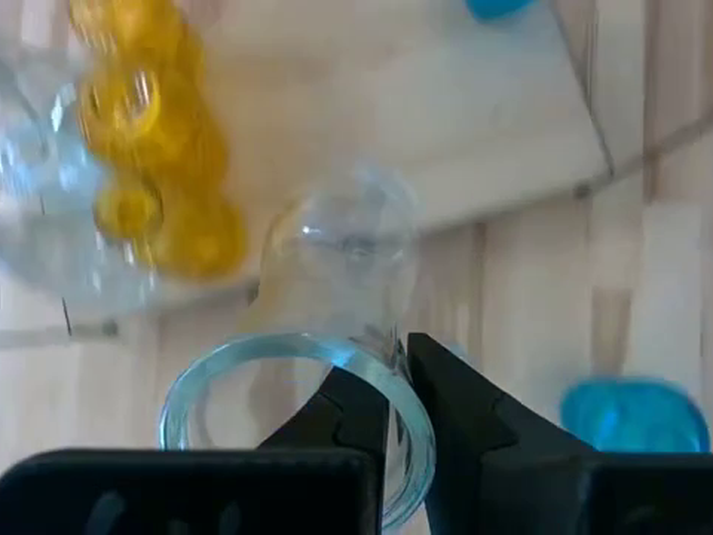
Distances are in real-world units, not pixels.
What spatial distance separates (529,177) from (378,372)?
0.295 metres

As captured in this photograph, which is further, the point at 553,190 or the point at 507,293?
the point at 507,293

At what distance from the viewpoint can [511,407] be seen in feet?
0.228

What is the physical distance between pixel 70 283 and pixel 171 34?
18.5 centimetres

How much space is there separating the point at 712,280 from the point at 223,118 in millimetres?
393

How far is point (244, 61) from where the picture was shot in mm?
361

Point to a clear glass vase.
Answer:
(351, 238)

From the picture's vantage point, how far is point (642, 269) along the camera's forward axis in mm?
371

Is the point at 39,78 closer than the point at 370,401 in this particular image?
No

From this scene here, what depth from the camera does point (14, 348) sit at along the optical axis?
0.394 m

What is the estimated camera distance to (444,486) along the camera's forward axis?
2.89 inches

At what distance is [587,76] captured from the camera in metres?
0.389

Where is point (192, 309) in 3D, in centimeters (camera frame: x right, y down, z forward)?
(-13.3, 3.4, 38.9)

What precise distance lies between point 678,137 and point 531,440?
416 mm

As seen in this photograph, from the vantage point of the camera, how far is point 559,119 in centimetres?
34.2

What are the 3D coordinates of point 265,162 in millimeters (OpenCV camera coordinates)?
(-67, -76, 352)

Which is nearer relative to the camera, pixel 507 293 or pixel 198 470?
pixel 198 470

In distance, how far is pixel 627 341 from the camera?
367 millimetres
